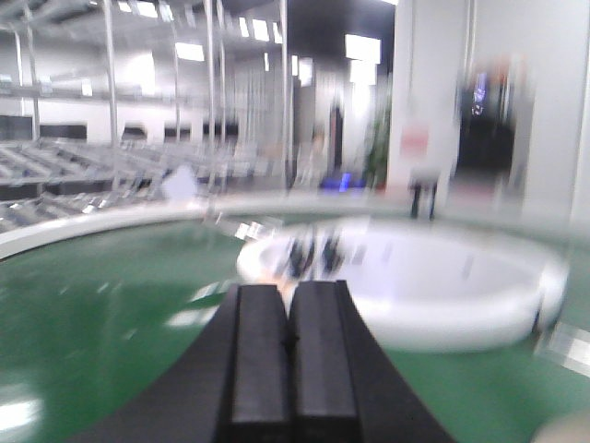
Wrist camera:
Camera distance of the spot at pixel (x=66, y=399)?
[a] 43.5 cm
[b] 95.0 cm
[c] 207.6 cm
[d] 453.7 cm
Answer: a
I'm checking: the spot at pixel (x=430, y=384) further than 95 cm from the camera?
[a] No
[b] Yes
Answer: a
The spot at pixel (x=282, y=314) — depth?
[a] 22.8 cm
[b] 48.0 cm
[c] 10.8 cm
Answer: c
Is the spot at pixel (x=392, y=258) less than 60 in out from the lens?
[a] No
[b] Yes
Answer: b
